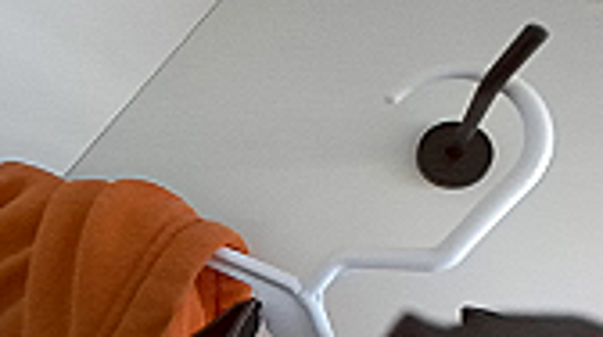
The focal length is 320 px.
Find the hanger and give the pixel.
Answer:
[432,259]

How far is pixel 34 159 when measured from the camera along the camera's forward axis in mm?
285

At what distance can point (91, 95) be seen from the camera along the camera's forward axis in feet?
0.945

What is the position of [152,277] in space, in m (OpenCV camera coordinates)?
(-0.060, 0.042, 0.133)

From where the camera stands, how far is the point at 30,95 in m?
0.253

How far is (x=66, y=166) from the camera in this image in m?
0.314

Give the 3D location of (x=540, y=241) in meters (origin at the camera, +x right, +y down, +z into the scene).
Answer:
(0.161, 0.043, 0.212)

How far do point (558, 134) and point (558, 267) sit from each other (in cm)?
9.0

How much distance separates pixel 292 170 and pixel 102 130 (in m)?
0.200

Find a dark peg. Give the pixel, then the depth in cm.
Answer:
[468,134], 19.0 cm

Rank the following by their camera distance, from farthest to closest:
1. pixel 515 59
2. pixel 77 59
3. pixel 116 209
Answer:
pixel 77 59 > pixel 116 209 > pixel 515 59

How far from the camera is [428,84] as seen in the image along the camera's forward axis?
24.9cm

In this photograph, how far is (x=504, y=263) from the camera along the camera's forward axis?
214 mm

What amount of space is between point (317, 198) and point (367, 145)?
0.058m

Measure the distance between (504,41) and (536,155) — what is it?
0.092 m

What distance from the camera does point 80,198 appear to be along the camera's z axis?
159 mm

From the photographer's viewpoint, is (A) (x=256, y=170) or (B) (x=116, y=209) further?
(A) (x=256, y=170)

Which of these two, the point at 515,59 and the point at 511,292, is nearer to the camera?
the point at 515,59

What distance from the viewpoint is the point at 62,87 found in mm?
267
